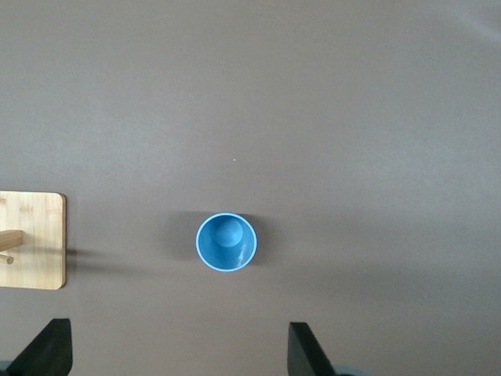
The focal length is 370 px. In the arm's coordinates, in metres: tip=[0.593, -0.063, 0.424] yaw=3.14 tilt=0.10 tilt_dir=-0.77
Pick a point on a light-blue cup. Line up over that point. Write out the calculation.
Light-blue cup: at (226, 241)
Spot straight below the gripper: (217, 237)
Error right in the picture ≈ 0.014 m
Error up in the picture ≈ -0.006 m
Picture right, in the arm's axes = (cos(yaw), sin(yaw)) = (cos(3.14), sin(3.14)) = (-1.000, 0.002)
Picture up, in the arm's axes = (-sin(yaw), cos(yaw)) = (-0.002, -1.000)
Move = error right * picture right + error up * picture up = 0.014 * (-1.000, 0.002) + (-0.006) * (-0.002, -1.000) = (-0.014, 0.006) m
Target = tip + move = (0.593, -0.063) + (-0.014, 0.006) = (0.579, -0.057) m
Distance to move = sqrt((-0.014)^2 + 0.006^2) = 0.015 m
Lined up before moving (within 0.02 m)? 0.015 < 0.02, so yes
